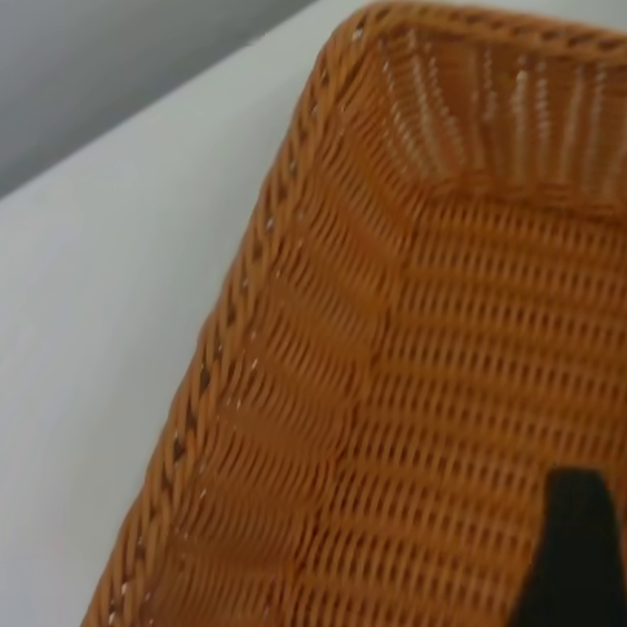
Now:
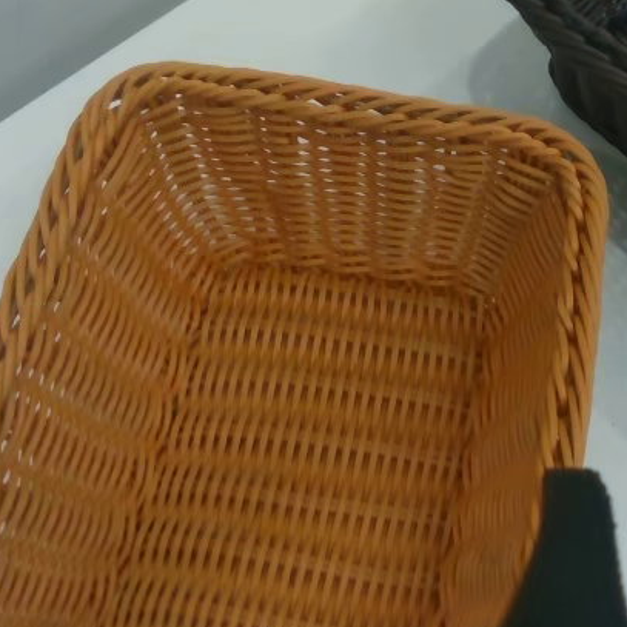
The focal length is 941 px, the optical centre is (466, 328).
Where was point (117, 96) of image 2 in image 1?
[360, 27]
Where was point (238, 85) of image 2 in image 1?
[468, 20]
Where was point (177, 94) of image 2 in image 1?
[413, 28]
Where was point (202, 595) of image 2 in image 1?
[411, 489]
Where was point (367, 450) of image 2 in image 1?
[565, 371]
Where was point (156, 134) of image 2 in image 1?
[388, 66]
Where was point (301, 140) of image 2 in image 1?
[521, 75]
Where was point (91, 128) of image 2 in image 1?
[336, 56]
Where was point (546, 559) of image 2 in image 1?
on the gripper
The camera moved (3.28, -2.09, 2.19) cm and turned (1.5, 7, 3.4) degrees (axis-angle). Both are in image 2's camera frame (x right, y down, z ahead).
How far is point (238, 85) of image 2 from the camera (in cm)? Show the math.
Same point in image 1: (468, 20)
Lens distortion: small
Without the rotation = (468, 20) rotated by (-1.5, -7, -3.4) degrees = (335, 48)
Parallax in x = 335 − 238 = 97 px
Pixels from centre = 335 − 466 = -131 px
Depth = (focal length × move right − pixels from centre × move ahead) / parallax = (941 × 3.28 − (-131) × 2.19) / 97 = (3086.48 − (-286.89)) / 97 = 3373.37 / 97 = 34.8 cm
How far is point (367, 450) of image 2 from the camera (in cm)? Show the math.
Same point in image 1: (565, 371)
Lens distortion: small
Without the rotation = (565, 371) rotated by (-1.5, -7, -3.4) degrees = (453, 393)
Parallax in x = 453 − 367 = 86 px
Pixels from centre = 453 − 466 = -13 px
Depth = (focal length × move right − pixels from centre × move ahead) / parallax = (941 × 3.28 − (-13) × 2.19) / 86 = (3086.48 − (-28.47)) / 86 = 3114.95 / 86 = 36.2 cm
